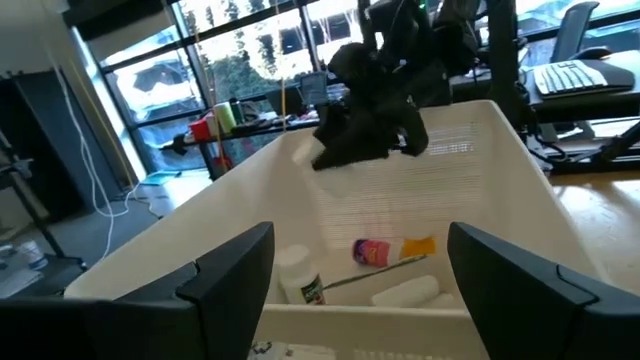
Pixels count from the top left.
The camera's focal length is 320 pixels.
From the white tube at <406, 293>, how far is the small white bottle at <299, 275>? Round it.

12 centimetres

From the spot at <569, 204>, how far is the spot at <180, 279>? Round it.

65 centimetres

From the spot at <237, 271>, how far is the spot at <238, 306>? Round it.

1 centimetre

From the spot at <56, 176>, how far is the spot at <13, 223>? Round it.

62 centimetres

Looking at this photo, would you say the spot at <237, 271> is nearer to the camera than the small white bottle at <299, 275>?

yes

